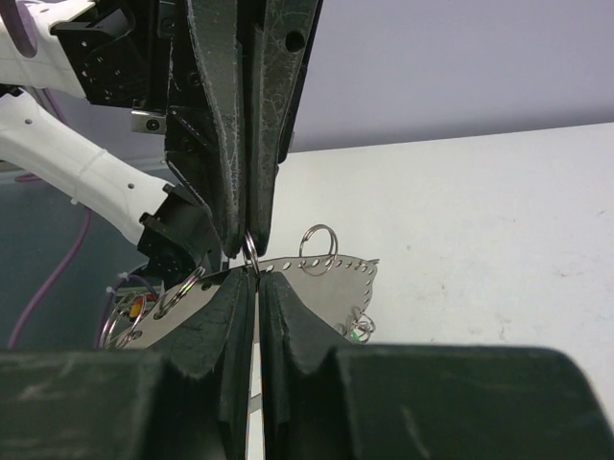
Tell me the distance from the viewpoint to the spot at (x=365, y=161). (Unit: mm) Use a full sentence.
The range from the camera to the spot at (x=365, y=161) is 699 millimetres.
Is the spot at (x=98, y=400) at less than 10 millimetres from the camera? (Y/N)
N
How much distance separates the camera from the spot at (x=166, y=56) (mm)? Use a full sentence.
From where the picture was taken, the spot at (x=166, y=56) is about 180 millimetres away.
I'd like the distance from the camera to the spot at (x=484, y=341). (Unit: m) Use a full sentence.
The spot at (x=484, y=341) sits 0.482 metres from the camera.
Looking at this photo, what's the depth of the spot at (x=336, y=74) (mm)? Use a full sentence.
The distance between the lens and the spot at (x=336, y=74) is 644 millimetres.
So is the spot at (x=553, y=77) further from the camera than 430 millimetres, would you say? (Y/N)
Y
